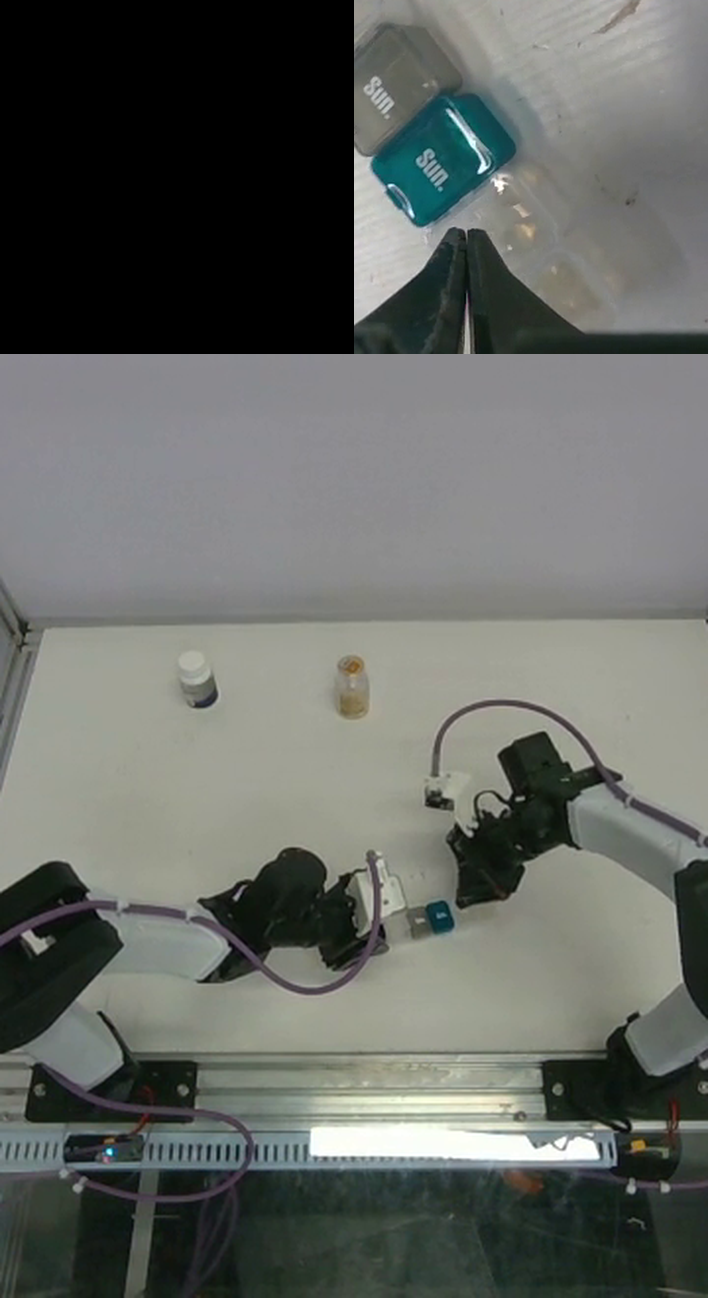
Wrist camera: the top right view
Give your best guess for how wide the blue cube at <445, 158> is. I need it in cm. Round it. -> 3 cm
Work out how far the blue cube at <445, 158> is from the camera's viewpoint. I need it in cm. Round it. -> 16 cm
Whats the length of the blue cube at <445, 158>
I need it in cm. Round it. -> 4 cm
